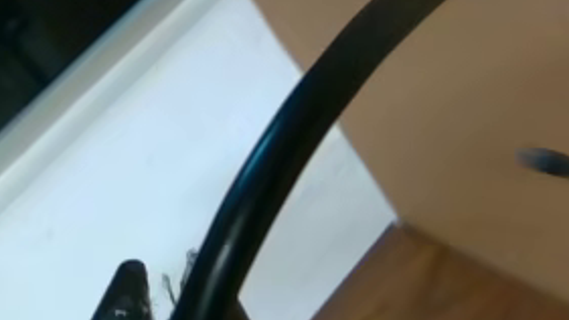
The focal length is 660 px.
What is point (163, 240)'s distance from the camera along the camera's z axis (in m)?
0.603

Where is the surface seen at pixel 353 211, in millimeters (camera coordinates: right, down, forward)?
(69, 54, 748)

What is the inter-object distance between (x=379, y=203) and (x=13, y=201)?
1.357 feet

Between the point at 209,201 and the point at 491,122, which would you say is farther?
the point at 209,201

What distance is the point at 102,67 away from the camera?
52.9cm

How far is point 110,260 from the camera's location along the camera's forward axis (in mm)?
576

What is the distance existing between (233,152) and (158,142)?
8.0 cm

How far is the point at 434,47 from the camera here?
0.483 meters

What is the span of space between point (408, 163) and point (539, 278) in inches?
5.96

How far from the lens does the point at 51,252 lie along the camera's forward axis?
0.539 metres

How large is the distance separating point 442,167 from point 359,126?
8.7cm

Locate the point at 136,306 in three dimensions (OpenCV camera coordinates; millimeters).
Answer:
(-18, 17, 78)

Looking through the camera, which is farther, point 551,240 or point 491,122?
point 551,240

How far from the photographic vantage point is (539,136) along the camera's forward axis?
1.616 feet

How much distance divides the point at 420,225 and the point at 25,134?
0.439 m

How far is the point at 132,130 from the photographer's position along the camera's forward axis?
21.69 inches

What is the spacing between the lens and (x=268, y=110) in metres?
0.630

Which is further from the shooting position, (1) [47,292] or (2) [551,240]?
(2) [551,240]

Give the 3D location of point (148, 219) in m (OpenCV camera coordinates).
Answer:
(-0.123, 0.054, 0.587)

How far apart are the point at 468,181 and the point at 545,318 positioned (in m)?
0.150

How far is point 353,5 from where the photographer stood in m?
0.501
